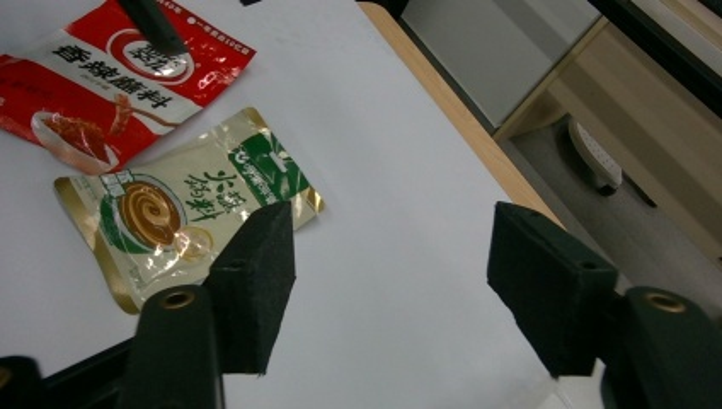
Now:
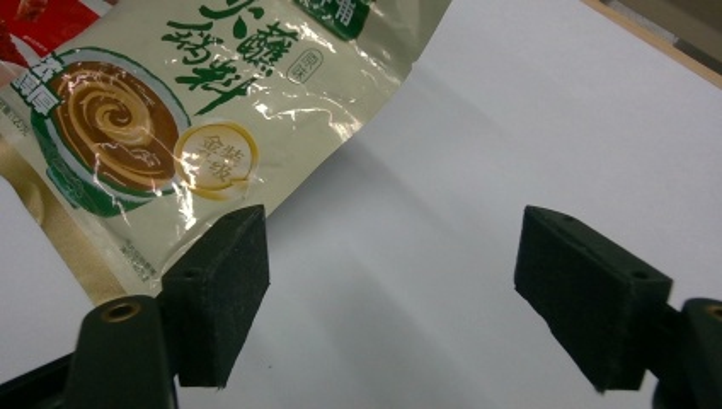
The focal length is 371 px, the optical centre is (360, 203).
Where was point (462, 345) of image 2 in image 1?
[294, 359]
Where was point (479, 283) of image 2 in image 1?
[317, 330]
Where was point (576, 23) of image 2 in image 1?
[462, 170]
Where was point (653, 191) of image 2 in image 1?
[451, 298]
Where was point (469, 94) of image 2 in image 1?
[360, 214]
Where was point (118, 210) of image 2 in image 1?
[136, 251]
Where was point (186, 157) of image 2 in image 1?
[179, 233]
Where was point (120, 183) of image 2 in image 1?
[142, 239]
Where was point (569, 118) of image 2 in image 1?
[421, 240]
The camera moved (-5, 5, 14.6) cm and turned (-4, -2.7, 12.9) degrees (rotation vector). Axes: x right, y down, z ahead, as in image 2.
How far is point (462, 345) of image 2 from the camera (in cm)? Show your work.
Same point in image 1: (294, 359)
Lens distortion: small
Without the rotation = (294, 359) rotated by (4, 2.7, -12.9) degrees = (346, 337)
Shift in x = 346 - 462 = -116 px
Pixels from centre = 346 - 360 = -14 px
Depth = (focal length * move right - pixels from centre * move ahead) / shift = (371 * (-5) - (-14) * 14.6) / (-116) = (-1855 - (-204.4)) / (-116) = -1650.6 / (-116) = 14.2 cm
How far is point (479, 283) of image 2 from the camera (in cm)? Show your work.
Same point in image 1: (317, 330)
Lens distortion: small
Without the rotation = (317, 330) rotated by (4, 2.7, -12.9) degrees = (361, 306)
Shift in x = 361 - 479 = -118 px
Pixels from centre = 361 - 360 = 1 px
Depth = (focal length * move right - pixels from centre * move ahead) / shift = (371 * (-5) - 1 * 14.6) / (-118) = (-1855 - 14.6) / (-118) = -1869.6 / (-118) = 15.8 cm
